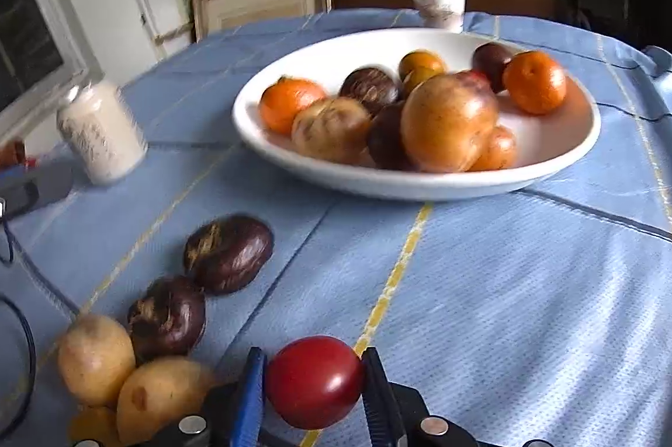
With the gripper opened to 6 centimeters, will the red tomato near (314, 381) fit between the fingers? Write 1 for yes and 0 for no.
1

